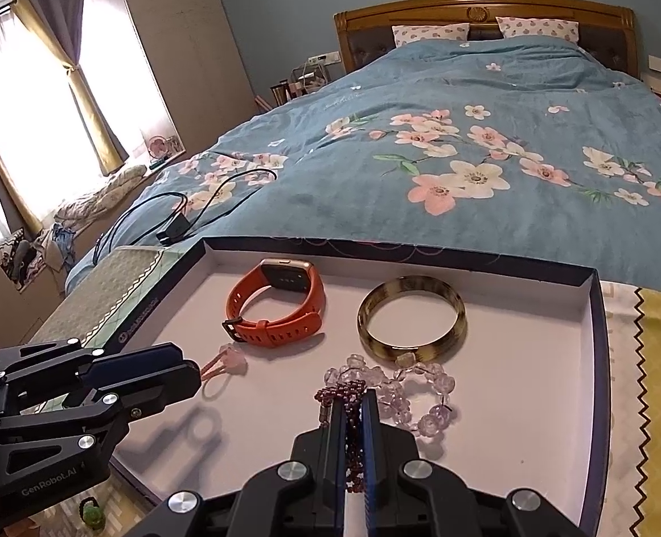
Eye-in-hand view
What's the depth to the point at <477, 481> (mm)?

117 mm.

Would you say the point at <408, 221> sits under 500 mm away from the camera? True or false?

True.

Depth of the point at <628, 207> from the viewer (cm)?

34.8 cm.

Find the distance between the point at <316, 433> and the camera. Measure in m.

0.093 m.

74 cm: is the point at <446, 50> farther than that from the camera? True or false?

True.

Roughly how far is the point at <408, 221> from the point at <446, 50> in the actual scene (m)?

1.544 m.

